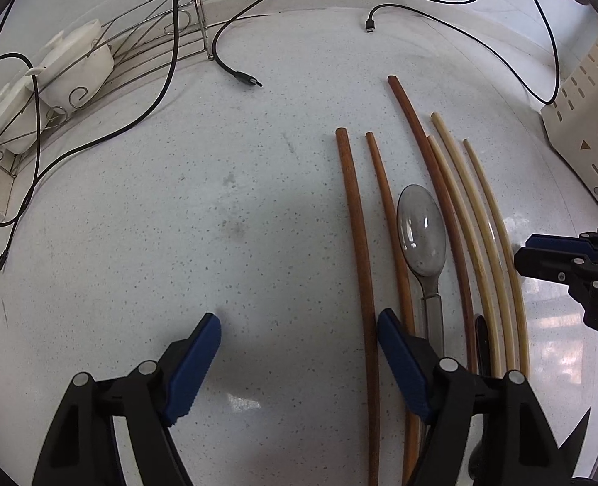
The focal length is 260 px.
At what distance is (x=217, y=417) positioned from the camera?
105mm

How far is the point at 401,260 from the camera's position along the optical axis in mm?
126

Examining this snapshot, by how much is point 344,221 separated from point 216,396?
4.53 inches

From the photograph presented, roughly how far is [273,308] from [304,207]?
0.056 m

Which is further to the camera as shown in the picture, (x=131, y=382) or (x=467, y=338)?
(x=467, y=338)

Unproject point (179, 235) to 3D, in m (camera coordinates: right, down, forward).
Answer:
(-0.068, -0.005, 0.134)

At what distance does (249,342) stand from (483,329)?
13.1cm

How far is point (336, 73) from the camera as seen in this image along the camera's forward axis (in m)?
0.173

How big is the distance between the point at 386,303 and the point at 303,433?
81 mm

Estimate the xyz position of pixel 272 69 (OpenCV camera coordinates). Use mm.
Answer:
(-22, -143, 175)

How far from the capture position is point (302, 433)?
0.103 metres

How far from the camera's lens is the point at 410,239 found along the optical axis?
4.79 inches

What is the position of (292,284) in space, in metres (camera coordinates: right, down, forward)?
(-0.003, 0.021, 0.126)

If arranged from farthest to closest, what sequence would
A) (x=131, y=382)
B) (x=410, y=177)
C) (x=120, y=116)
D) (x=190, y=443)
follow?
(x=120, y=116)
(x=410, y=177)
(x=190, y=443)
(x=131, y=382)

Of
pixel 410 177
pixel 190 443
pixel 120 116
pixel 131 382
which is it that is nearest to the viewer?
pixel 131 382

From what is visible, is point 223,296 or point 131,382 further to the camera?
point 223,296

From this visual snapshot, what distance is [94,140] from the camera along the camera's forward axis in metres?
0.157

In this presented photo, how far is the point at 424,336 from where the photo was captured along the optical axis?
11.4cm

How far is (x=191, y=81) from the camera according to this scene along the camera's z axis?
0.175 meters

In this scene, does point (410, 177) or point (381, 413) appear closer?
point (381, 413)

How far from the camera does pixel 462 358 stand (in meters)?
0.112

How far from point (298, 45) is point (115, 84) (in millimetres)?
197

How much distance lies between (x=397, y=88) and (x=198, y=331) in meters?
0.209
